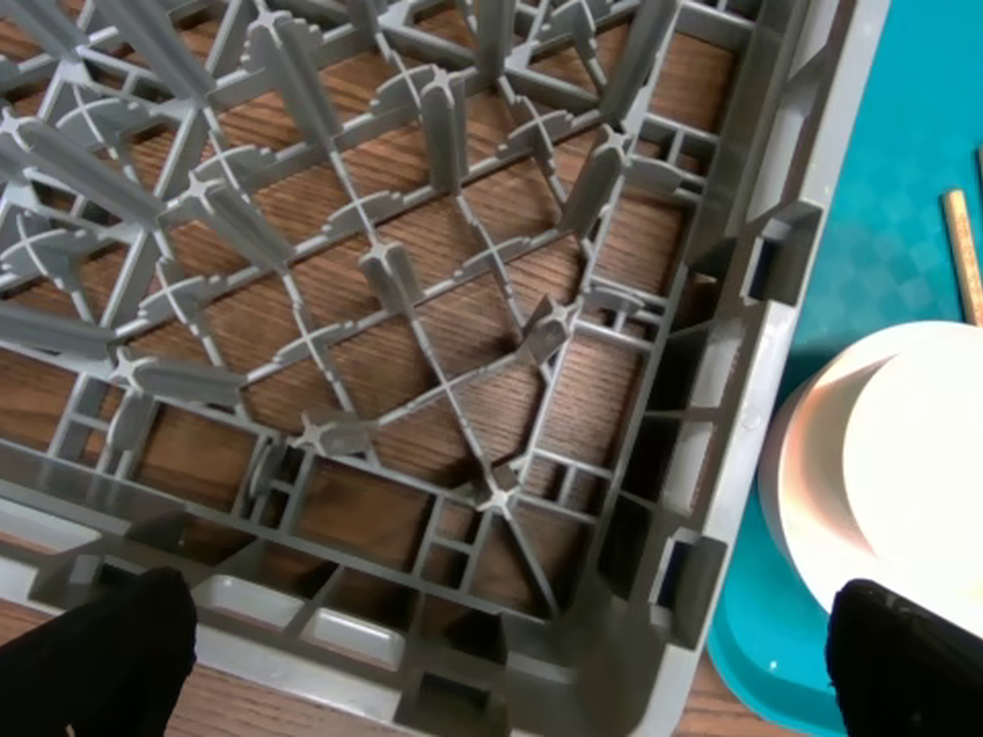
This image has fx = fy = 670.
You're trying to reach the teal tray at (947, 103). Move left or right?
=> Right.
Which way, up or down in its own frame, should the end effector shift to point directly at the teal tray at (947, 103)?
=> Up.
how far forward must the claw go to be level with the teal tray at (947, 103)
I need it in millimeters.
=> Approximately 243 millimeters.
